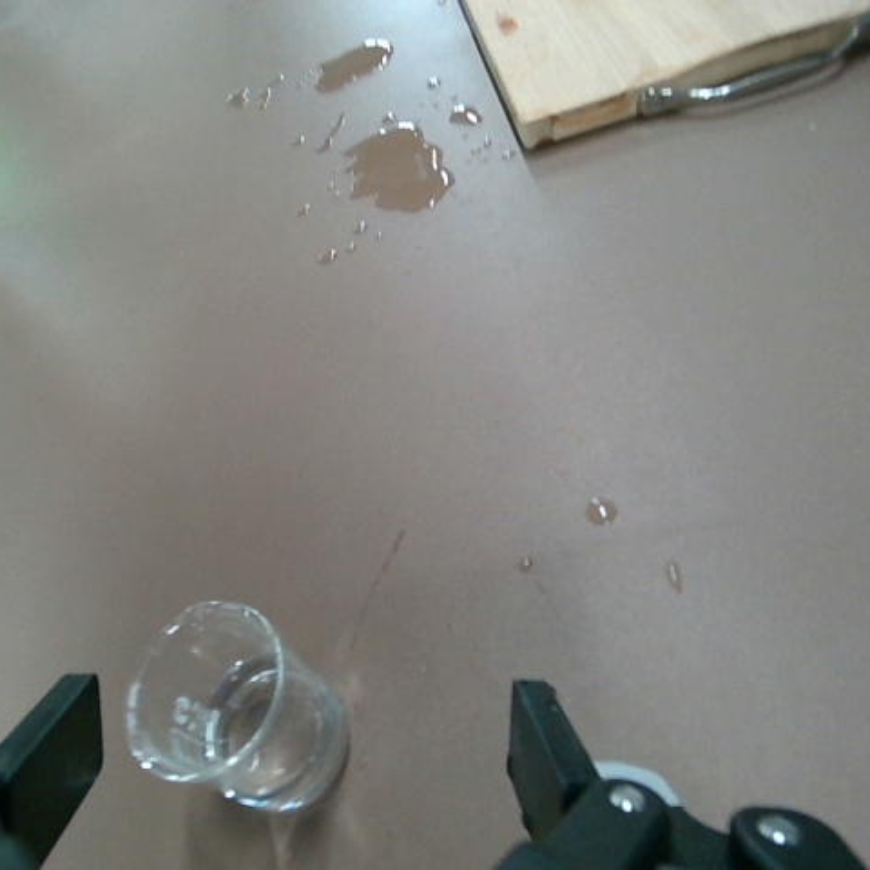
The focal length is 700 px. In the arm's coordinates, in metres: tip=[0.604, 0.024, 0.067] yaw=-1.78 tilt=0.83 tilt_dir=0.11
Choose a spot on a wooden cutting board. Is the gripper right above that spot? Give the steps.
Wooden cutting board: at (573, 62)
Where the gripper would land: (400, 763)
Offset right in the picture ≈ 0.124 m
Offset up in the picture ≈ 0.353 m
Picture right, in the arm's axes = (cos(yaw), sin(yaw)) = (cos(-1.78), sin(-1.78)) = (-0.208, -0.978)
Picture up, in the arm's axes = (-sin(yaw), cos(yaw)) = (0.978, -0.208)
Move = offset right × picture right + offset up × picture up = 0.124 × (-0.208, -0.978) + 0.353 × (0.978, -0.208) = (0.319, -0.195) m
Target = tip + move = (0.604, 0.024) + (0.319, -0.195) = (0.923, -0.171) m
Length of the move = √(0.319² + (-0.195)²) = 0.374 m
Lined up (within 0.02 m)? 0.374 ≥ 0.02, so no
